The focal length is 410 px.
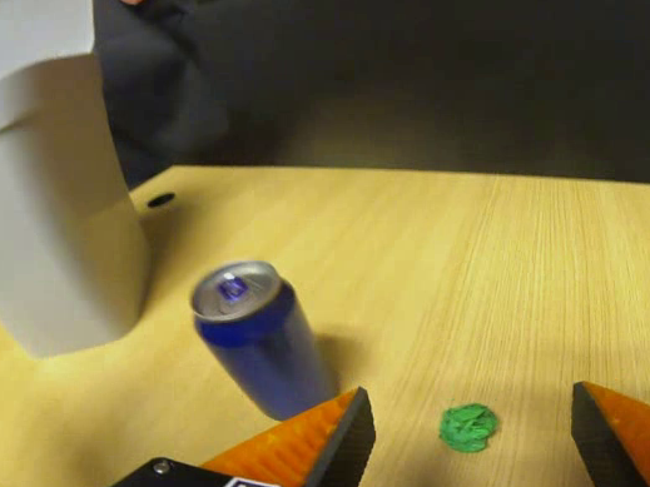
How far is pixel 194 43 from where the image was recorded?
0.513m

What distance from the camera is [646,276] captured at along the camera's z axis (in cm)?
25.5

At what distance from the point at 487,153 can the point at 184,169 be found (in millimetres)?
563

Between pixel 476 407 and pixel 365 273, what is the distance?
181 millimetres

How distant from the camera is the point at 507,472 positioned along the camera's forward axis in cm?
17.4

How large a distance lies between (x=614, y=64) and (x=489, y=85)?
0.142 m

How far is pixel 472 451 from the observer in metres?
0.191

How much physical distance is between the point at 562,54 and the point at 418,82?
16.7 centimetres

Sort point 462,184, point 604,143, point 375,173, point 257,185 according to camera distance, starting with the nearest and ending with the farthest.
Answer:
point 604,143
point 462,184
point 375,173
point 257,185

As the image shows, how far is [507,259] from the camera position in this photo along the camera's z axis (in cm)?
32.6

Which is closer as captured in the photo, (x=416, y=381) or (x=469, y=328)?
(x=416, y=381)

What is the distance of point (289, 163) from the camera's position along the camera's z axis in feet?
1.995

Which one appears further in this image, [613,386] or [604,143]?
[604,143]

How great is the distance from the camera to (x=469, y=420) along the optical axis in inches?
7.81

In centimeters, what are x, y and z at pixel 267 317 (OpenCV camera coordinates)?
(-2.9, 3.9, 18.8)

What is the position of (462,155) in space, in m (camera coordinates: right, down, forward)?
(0.167, -0.124, 0.464)

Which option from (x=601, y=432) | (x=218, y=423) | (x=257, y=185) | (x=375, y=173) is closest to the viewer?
(x=601, y=432)

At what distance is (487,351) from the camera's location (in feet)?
0.827

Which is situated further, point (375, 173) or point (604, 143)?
point (375, 173)

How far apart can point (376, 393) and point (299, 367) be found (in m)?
0.071

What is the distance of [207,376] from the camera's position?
0.300 m

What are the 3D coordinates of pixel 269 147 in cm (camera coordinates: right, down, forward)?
(-9.0, -16.2, 59.9)

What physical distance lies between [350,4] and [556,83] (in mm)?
252
